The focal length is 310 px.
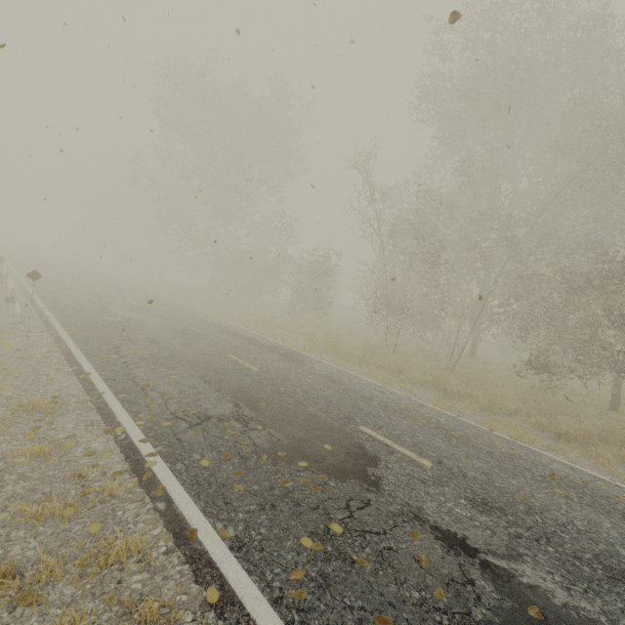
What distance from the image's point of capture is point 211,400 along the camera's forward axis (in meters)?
6.25

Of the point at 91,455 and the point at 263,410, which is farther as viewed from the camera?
the point at 263,410

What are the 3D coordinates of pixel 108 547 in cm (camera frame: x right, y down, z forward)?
(-193, 223, 296)

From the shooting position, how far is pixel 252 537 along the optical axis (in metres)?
3.32

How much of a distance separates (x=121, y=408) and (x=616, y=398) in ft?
56.5

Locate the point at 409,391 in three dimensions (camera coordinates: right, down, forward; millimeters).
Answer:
(3211, 2598, 10328)

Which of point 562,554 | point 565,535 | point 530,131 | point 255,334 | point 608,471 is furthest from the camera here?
point 530,131

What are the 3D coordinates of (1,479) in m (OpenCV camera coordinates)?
(-3.64, 1.96, 3.66)

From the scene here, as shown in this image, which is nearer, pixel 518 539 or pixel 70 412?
pixel 518 539

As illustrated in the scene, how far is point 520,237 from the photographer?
13.5 meters

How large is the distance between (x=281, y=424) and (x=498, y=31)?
18.5 m

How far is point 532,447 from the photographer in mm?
7344

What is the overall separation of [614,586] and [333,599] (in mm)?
3270

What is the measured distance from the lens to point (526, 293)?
535 inches

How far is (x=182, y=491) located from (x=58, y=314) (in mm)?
10424

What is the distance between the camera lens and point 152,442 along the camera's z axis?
15.3 feet

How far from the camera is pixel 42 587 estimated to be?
2635 mm

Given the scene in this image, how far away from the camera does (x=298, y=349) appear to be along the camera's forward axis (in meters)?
13.2

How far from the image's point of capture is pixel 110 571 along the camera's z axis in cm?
286

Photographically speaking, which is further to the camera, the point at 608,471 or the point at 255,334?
the point at 255,334

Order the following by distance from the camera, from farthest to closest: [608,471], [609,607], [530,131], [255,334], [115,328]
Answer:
[530,131] > [255,334] > [115,328] > [608,471] > [609,607]

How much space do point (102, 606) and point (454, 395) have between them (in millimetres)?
10645

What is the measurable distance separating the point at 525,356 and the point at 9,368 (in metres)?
30.7
